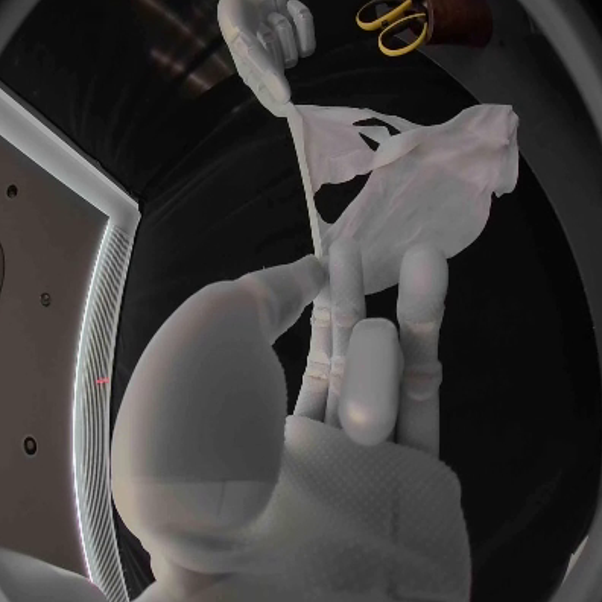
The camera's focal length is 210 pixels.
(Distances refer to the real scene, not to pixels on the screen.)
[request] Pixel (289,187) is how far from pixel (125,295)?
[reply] Roughly 47 inches.
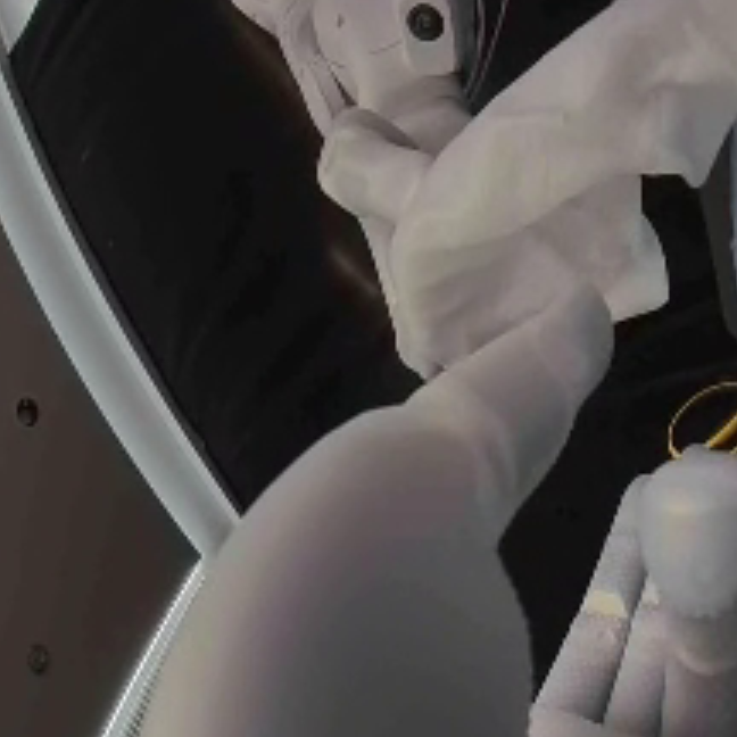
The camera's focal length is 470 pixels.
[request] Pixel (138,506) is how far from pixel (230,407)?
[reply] Roughly 15 inches.
